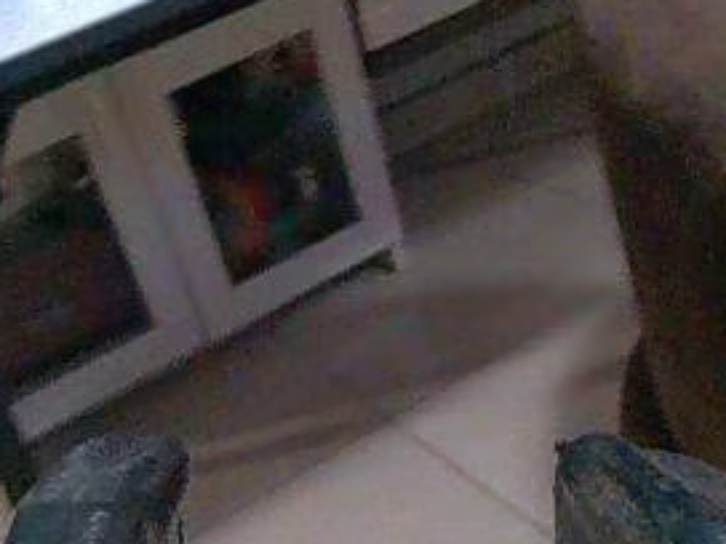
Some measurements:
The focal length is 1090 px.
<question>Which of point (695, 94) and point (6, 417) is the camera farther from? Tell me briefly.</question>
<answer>Comparing point (695, 94) with point (6, 417), the object at greater depth is point (6, 417).</answer>
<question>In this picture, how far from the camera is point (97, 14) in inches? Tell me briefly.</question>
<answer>The depth of point (97, 14) is 25.9 in.</answer>
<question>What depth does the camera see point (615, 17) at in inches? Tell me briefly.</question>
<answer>Point (615, 17) is at a depth of 24.1 in.</answer>
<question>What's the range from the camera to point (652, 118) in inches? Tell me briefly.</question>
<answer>Seen from the camera, point (652, 118) lies at a depth of 22.9 in.</answer>
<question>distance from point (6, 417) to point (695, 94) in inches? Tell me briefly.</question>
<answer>Measured in 3D, the distance from point (6, 417) to point (695, 94) is 19.1 in.</answer>
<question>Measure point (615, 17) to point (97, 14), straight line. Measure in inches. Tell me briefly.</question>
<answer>From point (615, 17) to point (97, 14) it is 11.7 in.</answer>
